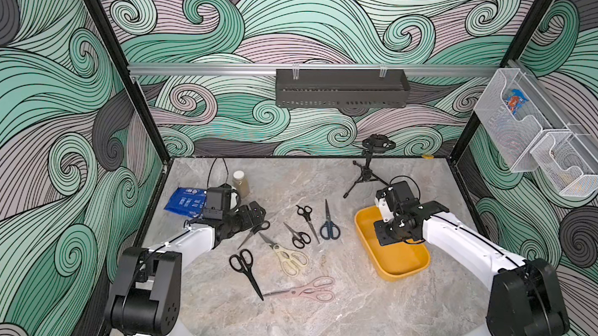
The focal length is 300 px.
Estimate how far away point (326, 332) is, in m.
0.814
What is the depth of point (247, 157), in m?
1.237
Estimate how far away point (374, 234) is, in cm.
82.2
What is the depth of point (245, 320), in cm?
83.6
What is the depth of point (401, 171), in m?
1.196
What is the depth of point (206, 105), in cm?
110.5
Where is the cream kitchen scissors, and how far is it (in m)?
(289, 260), 0.938 m
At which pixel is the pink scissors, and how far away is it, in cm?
(315, 289), 88.5 cm
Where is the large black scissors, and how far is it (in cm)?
(243, 262), 94.0 cm
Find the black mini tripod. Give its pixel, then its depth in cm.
(376, 142), 88.6 cm
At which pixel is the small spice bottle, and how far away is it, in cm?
(241, 184), 104.8 cm
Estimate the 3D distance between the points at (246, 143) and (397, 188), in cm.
70.1
